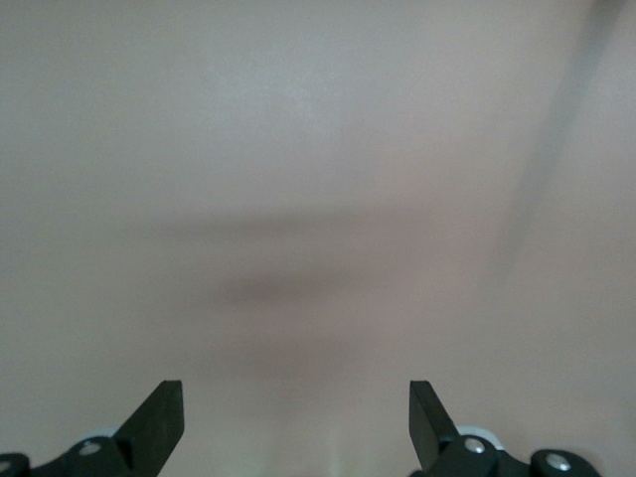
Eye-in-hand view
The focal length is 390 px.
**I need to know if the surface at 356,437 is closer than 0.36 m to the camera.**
No

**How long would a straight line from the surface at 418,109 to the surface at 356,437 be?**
Looks like 578 mm.

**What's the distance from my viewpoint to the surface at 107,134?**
Depth: 534 mm.

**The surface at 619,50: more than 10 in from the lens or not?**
Yes

